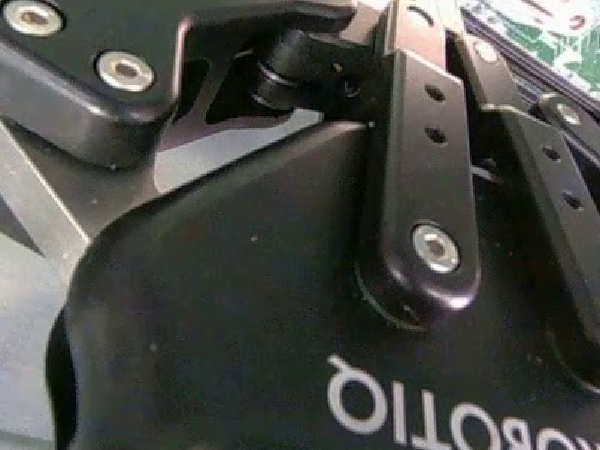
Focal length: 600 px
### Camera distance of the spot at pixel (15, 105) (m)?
About 0.069 m

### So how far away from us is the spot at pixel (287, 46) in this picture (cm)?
About 9.9 cm

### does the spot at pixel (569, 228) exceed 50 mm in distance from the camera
Yes

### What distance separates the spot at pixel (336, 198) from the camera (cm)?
About 7.1 cm

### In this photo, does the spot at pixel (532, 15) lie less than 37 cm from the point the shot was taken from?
Yes

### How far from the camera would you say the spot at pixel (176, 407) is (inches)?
About 1.9 in

